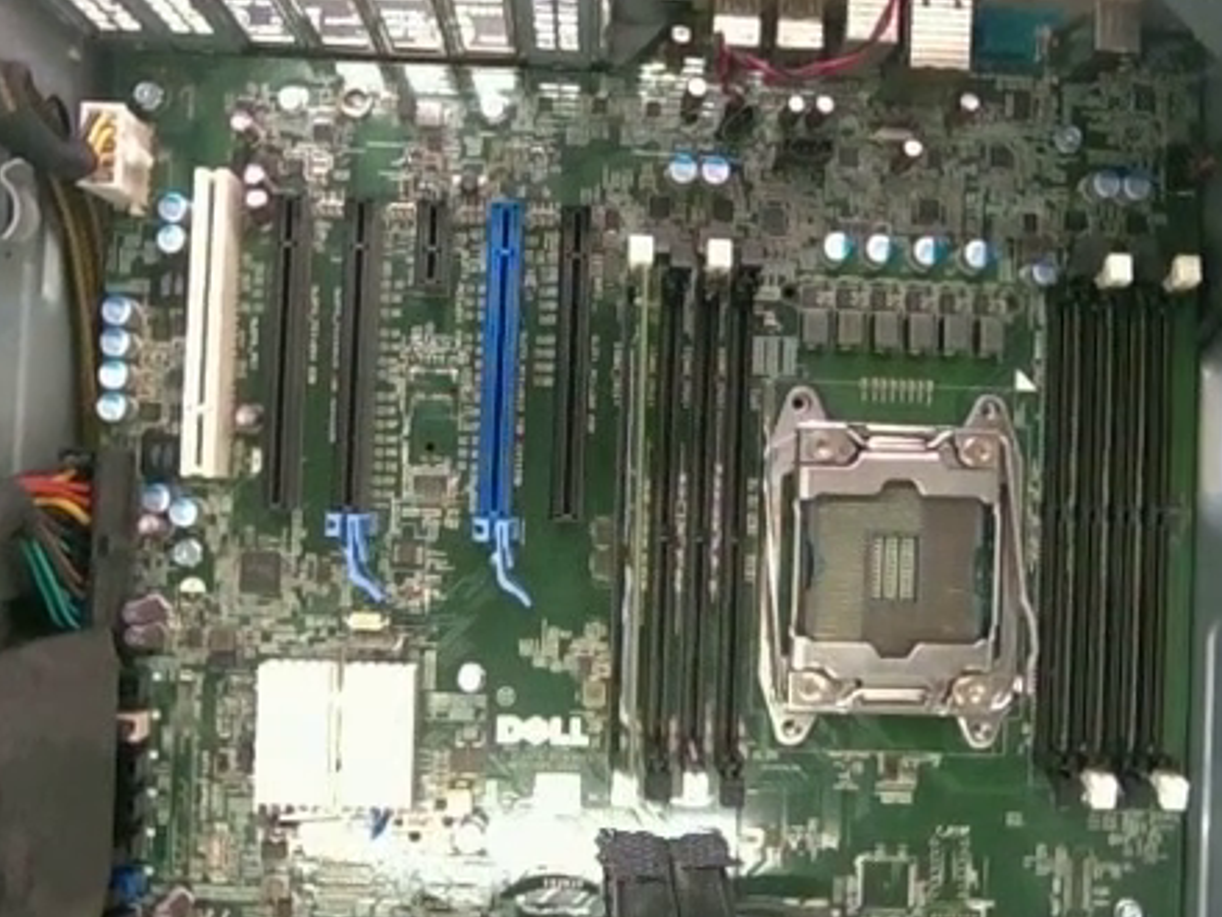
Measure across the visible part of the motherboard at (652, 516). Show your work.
True size ≈ 30.4 cm
Edges: (146, 503), (1190, 530)
Apparent size = √((1190 − 146)² + (530 − 503)²) = 1044 px
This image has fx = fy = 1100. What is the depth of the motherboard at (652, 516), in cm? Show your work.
Depth = focal length × true size ÷ apparent size = 1100 × 30.4 ÷ 1044 = 32.0 cm
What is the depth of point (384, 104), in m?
0.32
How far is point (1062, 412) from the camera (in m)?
0.32
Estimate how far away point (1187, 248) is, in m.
0.33
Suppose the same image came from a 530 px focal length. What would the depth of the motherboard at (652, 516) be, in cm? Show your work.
Depth = focal length × true size ÷ apparent size = 530 × 30.4 ÷ 1044 = 15.4 cm
